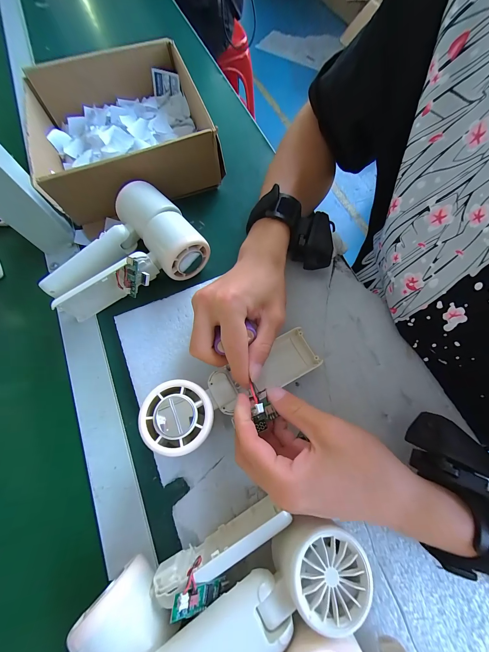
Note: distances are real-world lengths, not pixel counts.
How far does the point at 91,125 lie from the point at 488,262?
491mm

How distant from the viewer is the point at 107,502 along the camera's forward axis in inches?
9.03

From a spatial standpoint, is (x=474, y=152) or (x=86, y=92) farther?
(x=86, y=92)

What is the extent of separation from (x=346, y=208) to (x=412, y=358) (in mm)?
1179

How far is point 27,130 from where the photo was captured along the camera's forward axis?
0.957 feet

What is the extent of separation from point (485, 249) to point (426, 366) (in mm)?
122

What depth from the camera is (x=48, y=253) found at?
1.026ft

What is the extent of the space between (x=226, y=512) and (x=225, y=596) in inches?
2.05

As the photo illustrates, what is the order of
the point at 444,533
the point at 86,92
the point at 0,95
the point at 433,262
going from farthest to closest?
the point at 0,95, the point at 86,92, the point at 433,262, the point at 444,533

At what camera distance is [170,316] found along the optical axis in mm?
277

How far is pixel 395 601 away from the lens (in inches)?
7.71

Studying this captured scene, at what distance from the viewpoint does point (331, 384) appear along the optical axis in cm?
25.5

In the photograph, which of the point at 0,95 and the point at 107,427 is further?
the point at 0,95

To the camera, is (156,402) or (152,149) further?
(152,149)

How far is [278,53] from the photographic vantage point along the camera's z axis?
192.9cm

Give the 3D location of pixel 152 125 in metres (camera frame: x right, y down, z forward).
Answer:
(-0.129, -0.280, 0.352)

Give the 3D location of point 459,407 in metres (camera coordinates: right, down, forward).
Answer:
(0.209, 0.079, 0.244)

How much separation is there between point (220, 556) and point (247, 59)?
1.590 meters

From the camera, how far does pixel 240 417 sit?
19.2cm

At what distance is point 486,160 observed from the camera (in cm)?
17.0

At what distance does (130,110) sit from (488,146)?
431 mm

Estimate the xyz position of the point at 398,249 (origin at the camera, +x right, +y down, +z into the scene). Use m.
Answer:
(0.142, -0.070, 0.232)

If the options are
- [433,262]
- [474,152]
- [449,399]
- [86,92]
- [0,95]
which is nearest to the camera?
[474,152]
